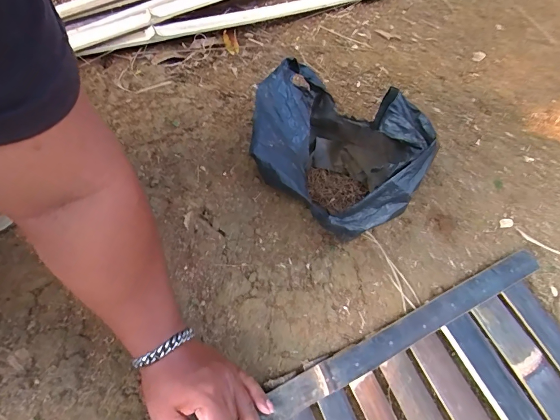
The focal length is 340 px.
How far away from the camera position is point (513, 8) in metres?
0.823

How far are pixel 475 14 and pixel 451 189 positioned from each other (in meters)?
0.497

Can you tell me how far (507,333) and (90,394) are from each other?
1.673 feet

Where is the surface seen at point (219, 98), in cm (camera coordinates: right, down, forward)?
(-10.7, -19.8, 60.3)

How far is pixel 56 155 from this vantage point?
0.213 meters

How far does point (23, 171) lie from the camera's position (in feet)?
0.708

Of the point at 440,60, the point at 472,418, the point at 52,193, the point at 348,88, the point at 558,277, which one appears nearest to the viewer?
the point at 52,193

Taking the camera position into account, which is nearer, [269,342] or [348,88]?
[269,342]

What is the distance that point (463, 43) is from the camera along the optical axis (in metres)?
0.734

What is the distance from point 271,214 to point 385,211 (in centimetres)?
17.7

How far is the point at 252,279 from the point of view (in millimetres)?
459

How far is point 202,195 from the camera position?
0.512m

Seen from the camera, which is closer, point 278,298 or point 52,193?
point 52,193

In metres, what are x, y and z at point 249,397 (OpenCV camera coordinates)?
(-0.033, 0.199, 0.359)

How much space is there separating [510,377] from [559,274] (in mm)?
195

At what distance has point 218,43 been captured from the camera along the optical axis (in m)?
0.674

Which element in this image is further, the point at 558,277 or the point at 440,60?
the point at 440,60

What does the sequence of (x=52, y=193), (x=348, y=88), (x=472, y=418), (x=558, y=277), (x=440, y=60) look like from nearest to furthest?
(x=52, y=193), (x=472, y=418), (x=558, y=277), (x=348, y=88), (x=440, y=60)

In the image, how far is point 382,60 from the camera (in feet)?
2.211

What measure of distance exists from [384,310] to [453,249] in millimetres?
152

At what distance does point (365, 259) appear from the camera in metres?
0.481

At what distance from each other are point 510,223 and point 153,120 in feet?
1.964

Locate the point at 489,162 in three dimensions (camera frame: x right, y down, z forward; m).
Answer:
(0.363, -0.083, 0.587)
